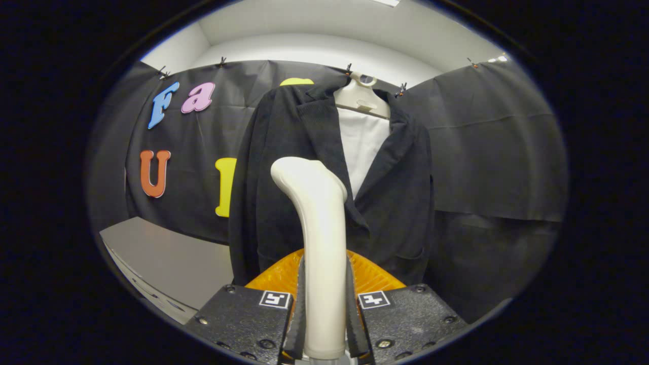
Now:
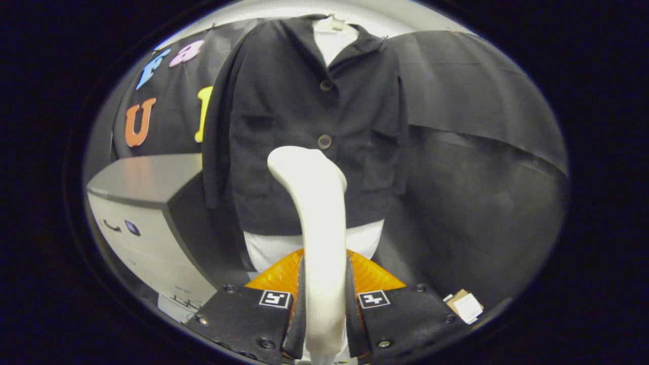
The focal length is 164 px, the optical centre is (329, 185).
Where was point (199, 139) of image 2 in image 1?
[221, 213]
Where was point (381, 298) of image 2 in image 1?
on the gripper
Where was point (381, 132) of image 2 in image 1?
[408, 255]
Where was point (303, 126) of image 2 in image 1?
hidden
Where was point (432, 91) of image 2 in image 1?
[458, 167]
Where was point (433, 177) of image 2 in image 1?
[453, 259]
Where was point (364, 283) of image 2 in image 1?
on the gripper
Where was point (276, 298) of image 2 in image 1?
on the gripper
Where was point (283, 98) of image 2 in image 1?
hidden
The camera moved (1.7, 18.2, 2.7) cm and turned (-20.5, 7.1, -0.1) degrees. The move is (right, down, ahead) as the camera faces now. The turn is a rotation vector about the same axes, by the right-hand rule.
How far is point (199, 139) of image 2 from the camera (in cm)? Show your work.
Same point in image 1: (221, 213)
Lens distortion: too large to triangulate
Estimated depth ≈ 56.4 cm
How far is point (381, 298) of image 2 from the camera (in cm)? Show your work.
Same point in image 1: it moves with the camera, so can't triangulate
Estimated depth ≈ 6.0 cm
